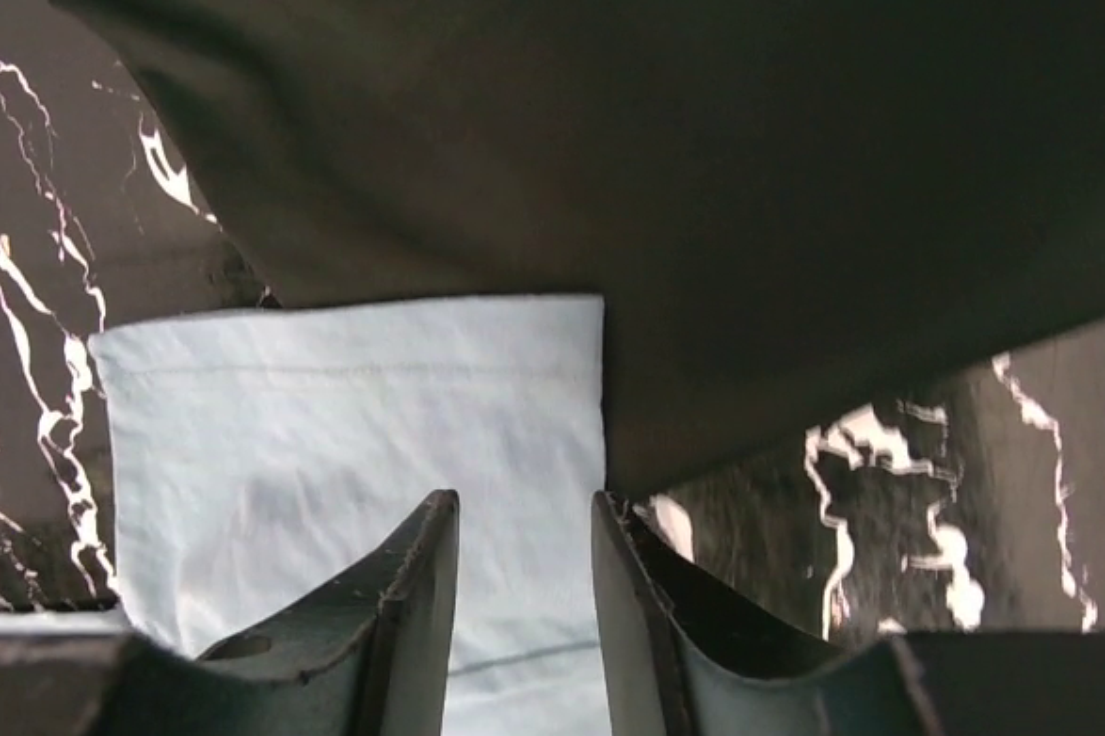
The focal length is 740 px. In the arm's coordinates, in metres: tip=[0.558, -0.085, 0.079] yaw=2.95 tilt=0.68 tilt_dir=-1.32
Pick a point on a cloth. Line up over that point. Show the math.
Cloth: at (279, 437)
Going straight down, the gripper lands at: (587, 433)
Offset right in the image: about -0.107 m
Offset up in the image: about -0.015 m
Image right, in the arm's axes = (cos(yaw), sin(yaw)) = (cos(2.95), sin(2.95)) = (-0.982, 0.190)
Image up, in the arm's axes = (-sin(yaw), cos(yaw)) = (-0.190, -0.982)
Move = offset right * image right + offset up * image up = -0.107 * (-0.982, 0.190) + (-0.015) * (-0.190, -0.982) = (0.108, -0.006) m
Goal = tip + move = (0.558, -0.085) + (0.108, -0.006) = (0.666, -0.091) m
Length of the move = sqrt(0.108^2 + (-0.006)^2) = 0.108 m
Lined up to begin with (within 0.02 m)? 0.108 >= 0.02, so no
